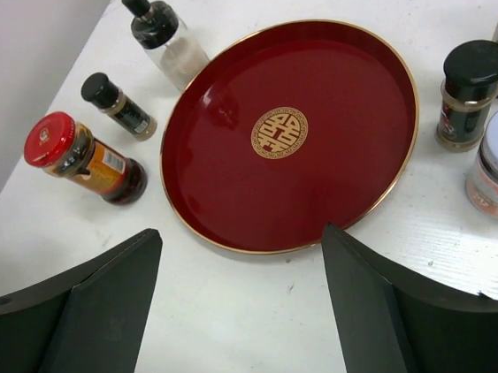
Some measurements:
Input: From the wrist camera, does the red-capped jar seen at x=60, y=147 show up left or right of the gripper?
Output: Left
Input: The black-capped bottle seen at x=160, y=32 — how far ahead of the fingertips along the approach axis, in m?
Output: 0.334 m
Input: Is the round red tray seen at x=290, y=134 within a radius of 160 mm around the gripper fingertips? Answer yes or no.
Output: No
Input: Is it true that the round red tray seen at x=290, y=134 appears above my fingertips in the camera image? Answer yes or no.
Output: Yes
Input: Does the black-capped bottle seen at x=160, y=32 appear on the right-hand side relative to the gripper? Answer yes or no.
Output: No
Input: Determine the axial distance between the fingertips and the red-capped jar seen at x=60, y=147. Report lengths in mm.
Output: 180 mm
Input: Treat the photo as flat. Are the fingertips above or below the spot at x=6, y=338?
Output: Above
